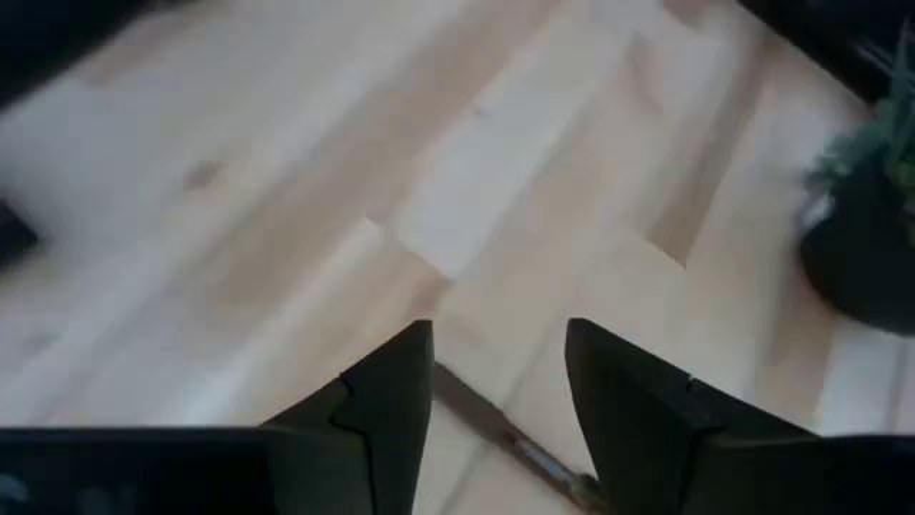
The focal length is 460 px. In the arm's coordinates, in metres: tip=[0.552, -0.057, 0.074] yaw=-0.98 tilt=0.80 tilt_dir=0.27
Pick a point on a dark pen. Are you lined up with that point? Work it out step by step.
Dark pen: pixel (496, 425)
Where the gripper would land if lowered straight down: (431, 382)
Offset right in the image ≈ 0.025 m
Offset up in the image ≈ -0.014 m
Image right, in the arm's axes = (cos(yaw), sin(yaw)) = (cos(-0.98), sin(-0.98)) = (0.557, -0.830)
Image up, in the arm's axes = (-sin(yaw), cos(yaw)) = (0.830, 0.557)
Move = offset right × image right + offset up × image up = 0.025 × (0.557, -0.830) + (-0.014) × (0.830, 0.557) = (0.002, -0.029) m
Goal = tip + move = (0.552, -0.057) + (0.002, -0.029) = (0.554, -0.086) m
Length of the move = √(0.002² + (-0.029)²) = 0.029 m
Lined up (within 0.02 m)? 0.029 ≥ 0.02, so no
